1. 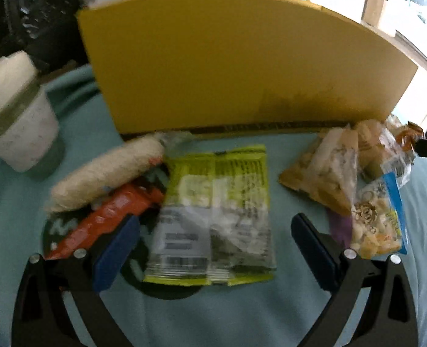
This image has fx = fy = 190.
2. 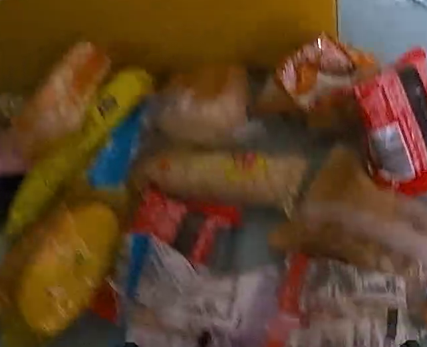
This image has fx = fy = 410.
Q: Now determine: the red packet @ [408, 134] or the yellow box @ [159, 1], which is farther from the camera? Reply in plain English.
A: Farther: the yellow box
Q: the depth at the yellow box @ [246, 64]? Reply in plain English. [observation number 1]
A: 10.3 centimeters.
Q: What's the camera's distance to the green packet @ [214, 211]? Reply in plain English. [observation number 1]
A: Its depth is about 11.3 centimeters.
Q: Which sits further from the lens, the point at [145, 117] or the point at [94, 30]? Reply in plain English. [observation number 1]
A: The point at [145, 117], I'd say.
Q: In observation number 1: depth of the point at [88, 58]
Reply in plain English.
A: About 7.9 centimeters.
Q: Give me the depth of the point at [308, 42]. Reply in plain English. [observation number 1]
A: Approximately 8.8 centimeters.
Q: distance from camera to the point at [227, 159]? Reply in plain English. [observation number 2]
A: Looks like 22.3 centimeters.
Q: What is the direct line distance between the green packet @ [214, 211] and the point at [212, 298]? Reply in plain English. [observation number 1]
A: approx 5.6 centimeters
